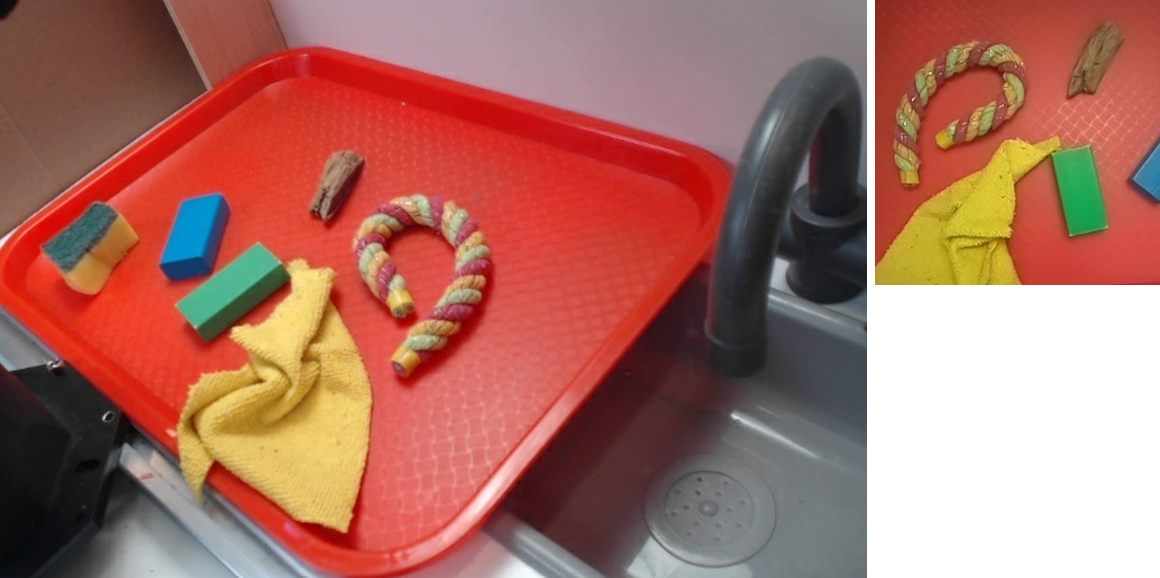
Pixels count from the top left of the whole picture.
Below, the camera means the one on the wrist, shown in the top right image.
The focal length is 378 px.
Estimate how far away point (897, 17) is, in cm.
28.4
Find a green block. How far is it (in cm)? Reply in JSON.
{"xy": [1080, 191], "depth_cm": 26.2}
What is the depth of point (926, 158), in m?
0.27
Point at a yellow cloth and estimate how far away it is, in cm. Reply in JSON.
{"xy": [961, 237], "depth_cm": 25.2}
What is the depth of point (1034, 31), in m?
0.28
